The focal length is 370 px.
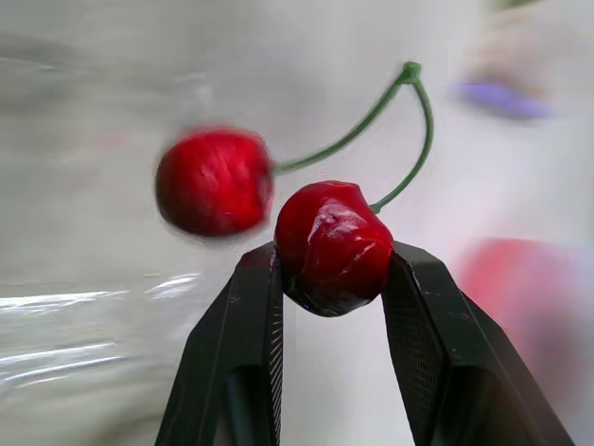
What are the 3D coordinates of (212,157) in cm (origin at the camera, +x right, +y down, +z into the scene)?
(-2.0, -1.6, 8.8)

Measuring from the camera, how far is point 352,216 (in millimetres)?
86

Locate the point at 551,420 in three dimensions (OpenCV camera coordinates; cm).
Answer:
(3.8, 2.9, 5.4)

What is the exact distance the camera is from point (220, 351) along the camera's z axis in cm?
6.2

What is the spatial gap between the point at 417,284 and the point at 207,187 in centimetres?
5.2

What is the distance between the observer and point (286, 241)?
0.09 metres

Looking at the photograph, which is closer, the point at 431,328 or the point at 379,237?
the point at 431,328

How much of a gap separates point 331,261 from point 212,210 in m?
0.03

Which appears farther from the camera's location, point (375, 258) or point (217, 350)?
point (375, 258)

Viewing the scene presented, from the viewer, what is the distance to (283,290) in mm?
92

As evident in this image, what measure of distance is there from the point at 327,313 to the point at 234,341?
0.110 feet

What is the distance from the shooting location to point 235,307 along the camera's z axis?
0.07m

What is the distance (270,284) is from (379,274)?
0.086 ft

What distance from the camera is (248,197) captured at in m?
0.09

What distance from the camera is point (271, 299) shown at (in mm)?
70

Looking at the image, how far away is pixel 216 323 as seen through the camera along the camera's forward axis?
6.6 cm

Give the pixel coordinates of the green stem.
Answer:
[366, 121]
